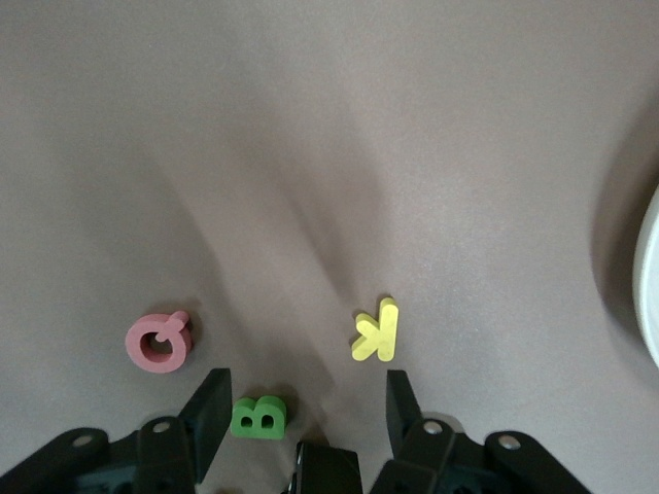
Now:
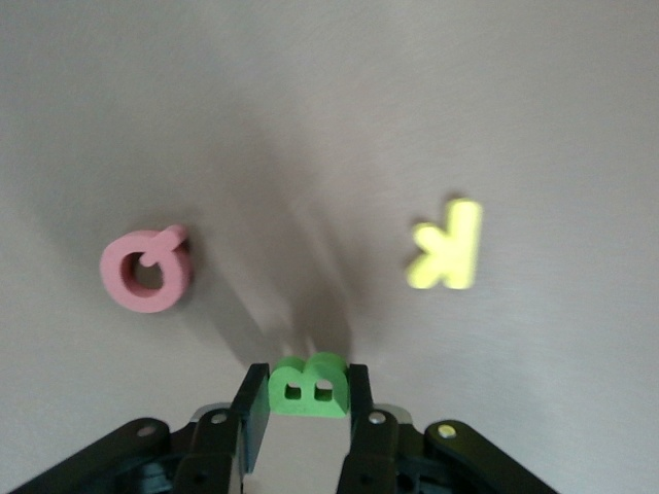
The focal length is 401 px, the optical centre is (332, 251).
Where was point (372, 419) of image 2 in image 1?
on the gripper
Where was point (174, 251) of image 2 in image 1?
[180, 332]
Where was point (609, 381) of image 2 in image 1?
[497, 425]
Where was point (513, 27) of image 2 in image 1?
[422, 190]
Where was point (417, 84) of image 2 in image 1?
[356, 224]
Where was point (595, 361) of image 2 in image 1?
[487, 411]
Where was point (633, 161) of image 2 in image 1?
[507, 278]
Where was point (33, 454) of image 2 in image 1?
hidden
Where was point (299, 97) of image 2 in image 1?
[272, 229]
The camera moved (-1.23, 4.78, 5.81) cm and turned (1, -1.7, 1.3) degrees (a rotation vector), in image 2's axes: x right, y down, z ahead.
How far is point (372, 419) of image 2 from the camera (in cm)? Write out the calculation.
In image 1: it moves with the camera, so can't triangulate
Depth ≈ 11.7 cm
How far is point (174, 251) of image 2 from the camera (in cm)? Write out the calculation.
In image 1: (180, 332)
Lens distortion: small
Without the rotation = (180, 332) rotated by (-1, 1.7, -1.3) degrees = (195, 342)
Parallax in y = 342 - 251 = 91 px
Pixels from centre = 342 - 251 = 91 px
Depth = (focal length · move down - pixels from centre · move ahead) / parallax = (401 · 4.78 - 91 · 5.81) / 91 = (1916.78 - 528.71) / 91 = 1388.07 / 91 = 15.3 cm
